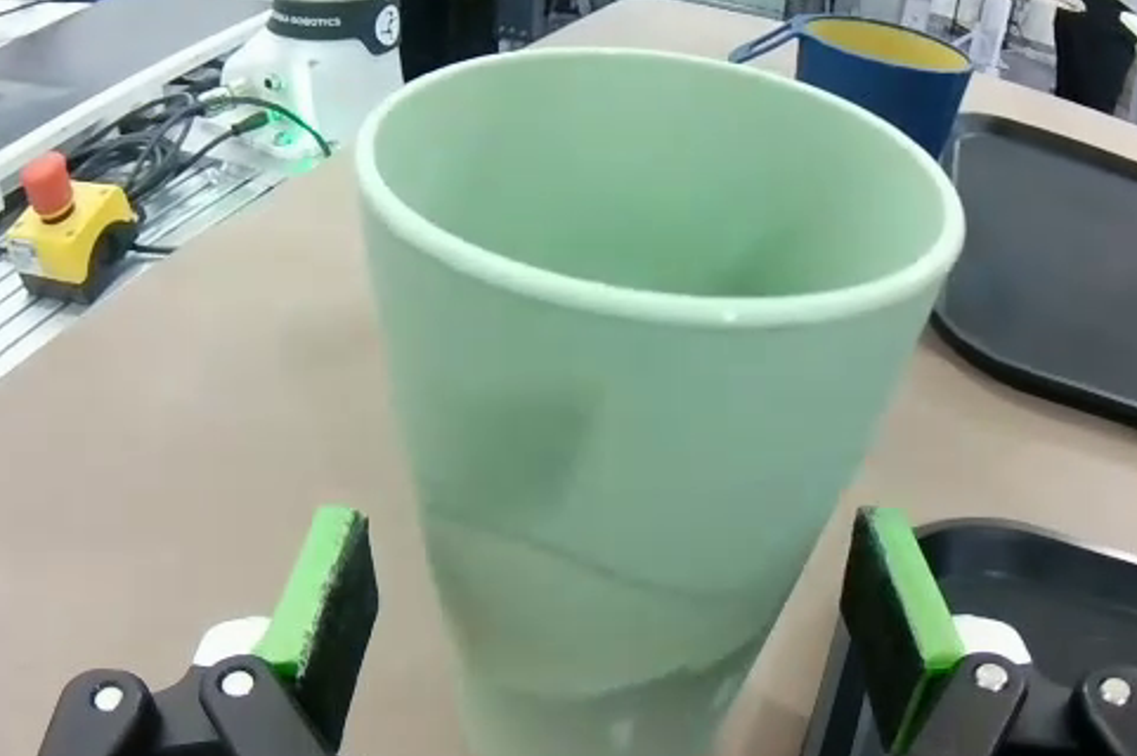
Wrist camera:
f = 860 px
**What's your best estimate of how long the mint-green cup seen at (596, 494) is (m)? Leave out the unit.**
0.117

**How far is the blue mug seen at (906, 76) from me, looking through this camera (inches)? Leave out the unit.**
12.5

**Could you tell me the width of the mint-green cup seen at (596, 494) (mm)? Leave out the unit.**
69

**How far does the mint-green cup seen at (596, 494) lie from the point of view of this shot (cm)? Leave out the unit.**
10.3

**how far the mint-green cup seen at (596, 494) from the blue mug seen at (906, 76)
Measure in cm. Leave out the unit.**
27.2

